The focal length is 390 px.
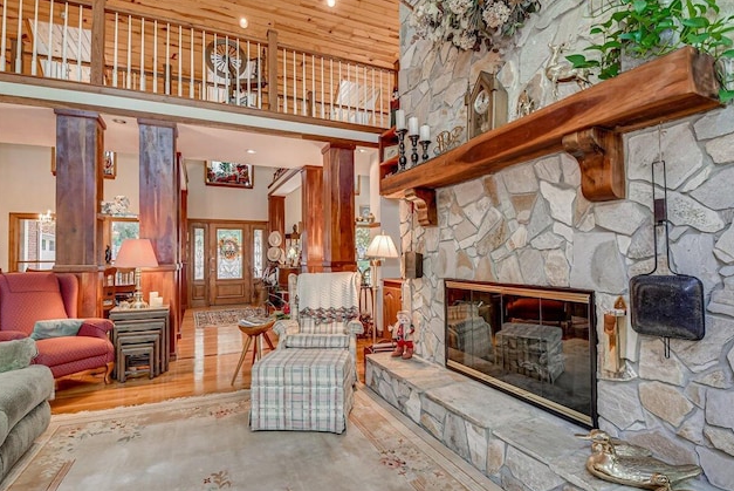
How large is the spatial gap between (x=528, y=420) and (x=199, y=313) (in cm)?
758

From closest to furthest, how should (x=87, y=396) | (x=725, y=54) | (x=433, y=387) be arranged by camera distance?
(x=725, y=54) < (x=433, y=387) < (x=87, y=396)

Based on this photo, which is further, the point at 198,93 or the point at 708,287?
the point at 198,93

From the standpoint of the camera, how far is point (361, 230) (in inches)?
329

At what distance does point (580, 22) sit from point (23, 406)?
3704 millimetres

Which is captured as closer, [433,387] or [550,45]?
[550,45]

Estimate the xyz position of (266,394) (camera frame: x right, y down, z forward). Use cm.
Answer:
(-68, 100, 265)

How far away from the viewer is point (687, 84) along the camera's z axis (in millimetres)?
1361

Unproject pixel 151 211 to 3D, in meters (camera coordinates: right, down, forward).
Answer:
(-2.43, -0.38, 4.45)

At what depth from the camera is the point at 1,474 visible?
6.60 ft

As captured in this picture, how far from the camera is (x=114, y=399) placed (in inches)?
131

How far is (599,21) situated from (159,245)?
4449mm

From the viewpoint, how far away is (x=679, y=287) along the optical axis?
1564 millimetres

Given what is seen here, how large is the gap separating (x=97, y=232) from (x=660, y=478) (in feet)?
16.4

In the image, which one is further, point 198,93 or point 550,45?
point 198,93

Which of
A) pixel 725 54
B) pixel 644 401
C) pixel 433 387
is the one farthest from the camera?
pixel 433 387

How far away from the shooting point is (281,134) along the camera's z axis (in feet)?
16.9

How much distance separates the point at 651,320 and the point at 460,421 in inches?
44.5

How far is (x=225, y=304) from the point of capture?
9683 mm

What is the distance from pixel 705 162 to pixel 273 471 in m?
2.52

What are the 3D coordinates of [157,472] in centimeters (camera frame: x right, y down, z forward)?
(-115, 125, 217)

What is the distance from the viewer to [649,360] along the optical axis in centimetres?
173

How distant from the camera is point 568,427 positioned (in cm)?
203
